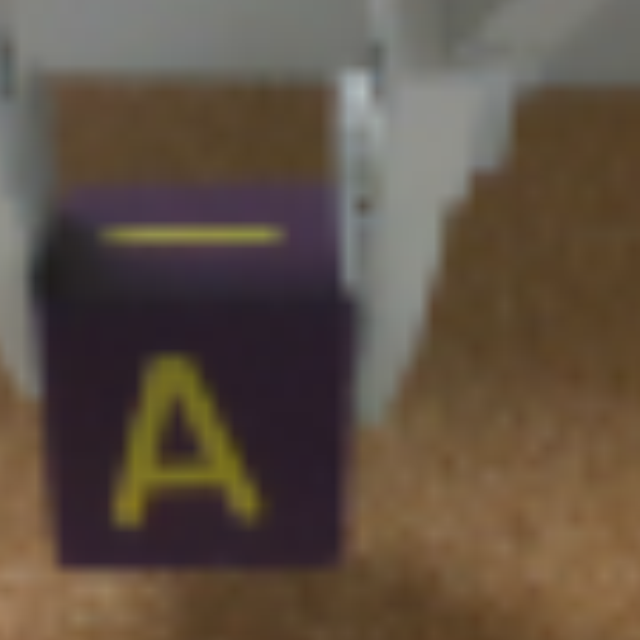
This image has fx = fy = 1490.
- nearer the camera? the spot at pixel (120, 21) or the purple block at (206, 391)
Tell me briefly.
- The purple block at (206, 391) is nearer the lens.
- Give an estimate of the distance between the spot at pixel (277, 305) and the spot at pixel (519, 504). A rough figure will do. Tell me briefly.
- About 8 cm apart.
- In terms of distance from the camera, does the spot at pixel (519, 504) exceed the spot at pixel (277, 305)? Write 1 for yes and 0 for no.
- 1
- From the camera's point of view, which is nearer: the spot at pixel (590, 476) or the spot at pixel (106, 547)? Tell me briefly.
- It looks like the spot at pixel (106, 547) is nearer.
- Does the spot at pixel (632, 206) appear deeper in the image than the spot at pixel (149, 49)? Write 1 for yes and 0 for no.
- 0
